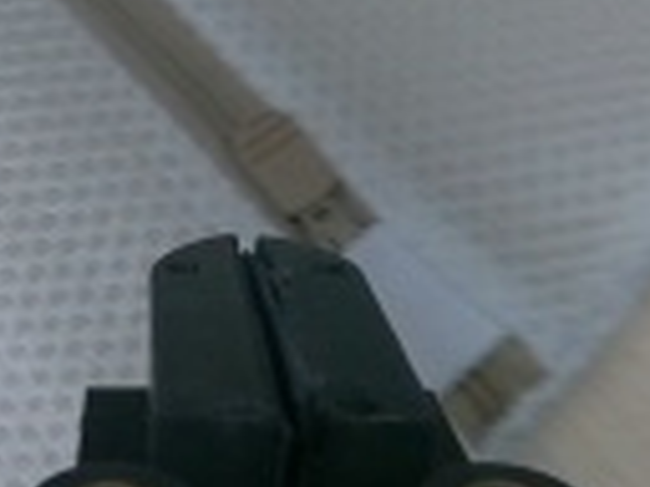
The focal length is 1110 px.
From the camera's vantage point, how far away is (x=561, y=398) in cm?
16.7

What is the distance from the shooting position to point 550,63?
0.598 feet

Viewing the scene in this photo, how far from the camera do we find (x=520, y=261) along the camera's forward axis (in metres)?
0.172

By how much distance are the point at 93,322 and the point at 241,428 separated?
93mm

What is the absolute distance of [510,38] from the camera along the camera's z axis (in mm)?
183

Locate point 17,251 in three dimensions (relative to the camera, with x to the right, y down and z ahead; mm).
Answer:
(-47, 1, 164)

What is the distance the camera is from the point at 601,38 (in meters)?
0.184

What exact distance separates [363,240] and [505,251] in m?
0.021

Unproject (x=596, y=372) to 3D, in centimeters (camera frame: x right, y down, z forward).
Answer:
(3.9, 1.9, 16.8)

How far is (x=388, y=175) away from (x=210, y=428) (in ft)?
0.345

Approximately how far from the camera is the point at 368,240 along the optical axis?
17.0cm

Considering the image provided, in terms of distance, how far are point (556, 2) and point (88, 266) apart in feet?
0.283

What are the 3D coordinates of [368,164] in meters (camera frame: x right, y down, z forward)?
(0.006, -0.012, 0.174)

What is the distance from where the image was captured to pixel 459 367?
0.543 feet

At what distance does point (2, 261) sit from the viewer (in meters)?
0.164

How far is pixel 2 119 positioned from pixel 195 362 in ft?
0.341

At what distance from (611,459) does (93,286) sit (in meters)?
0.079

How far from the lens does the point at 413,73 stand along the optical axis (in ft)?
0.589
